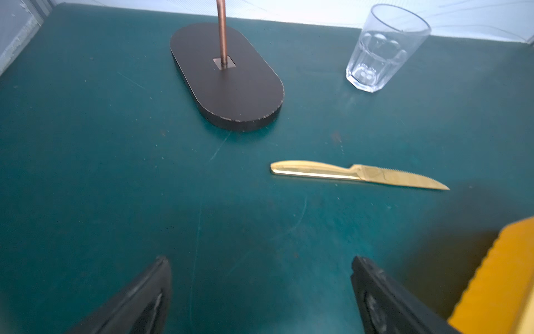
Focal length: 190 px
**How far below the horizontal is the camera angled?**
58 deg

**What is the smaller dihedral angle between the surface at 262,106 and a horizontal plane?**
0 deg

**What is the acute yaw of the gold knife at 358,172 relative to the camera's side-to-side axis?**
1 deg

